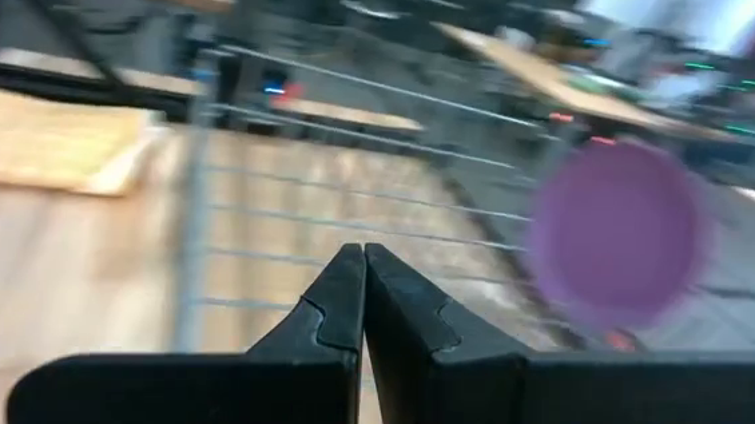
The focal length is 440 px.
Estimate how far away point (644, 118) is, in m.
2.581
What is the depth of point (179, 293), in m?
0.390
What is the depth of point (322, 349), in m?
0.059
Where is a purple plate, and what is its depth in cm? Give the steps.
Location: (619, 233)
Endpoints: (554, 302), (682, 166)
Apparent size = √((682 − 554)² + (302 − 166)²) = 187 px
True size ≈ 18.4 cm
Depth = focal length × true size ÷ apparent size = 440 × 18.4 ÷ 187 = 43.3 cm
